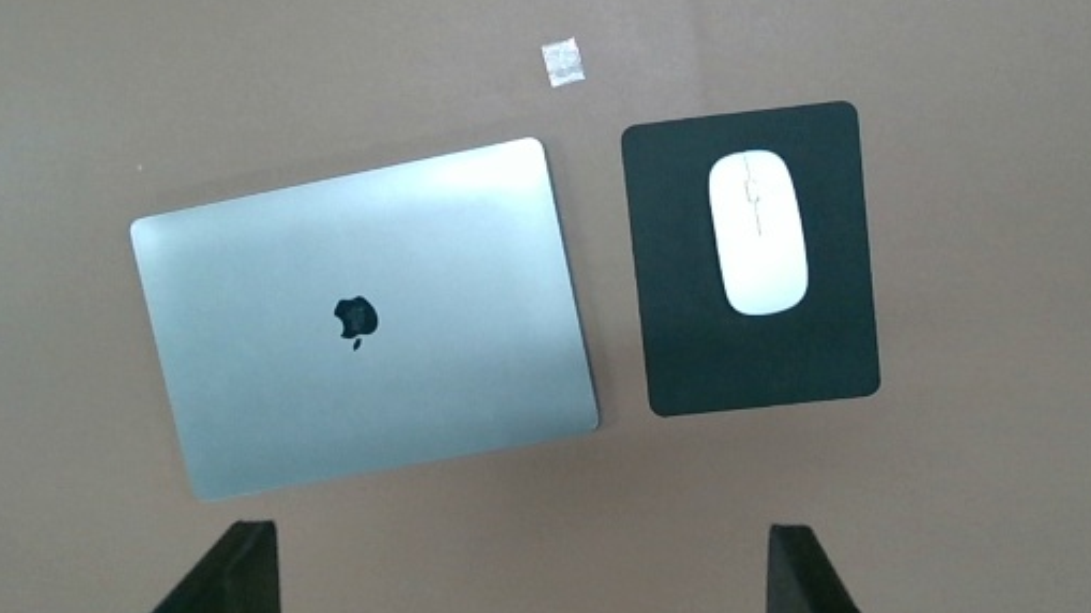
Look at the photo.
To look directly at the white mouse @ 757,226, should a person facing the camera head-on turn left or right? left
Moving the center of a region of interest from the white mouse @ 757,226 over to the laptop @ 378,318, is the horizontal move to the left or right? left
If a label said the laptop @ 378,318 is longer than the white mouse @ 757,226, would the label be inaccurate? no
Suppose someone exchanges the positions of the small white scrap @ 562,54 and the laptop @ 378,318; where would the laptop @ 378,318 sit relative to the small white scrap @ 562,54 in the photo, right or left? right
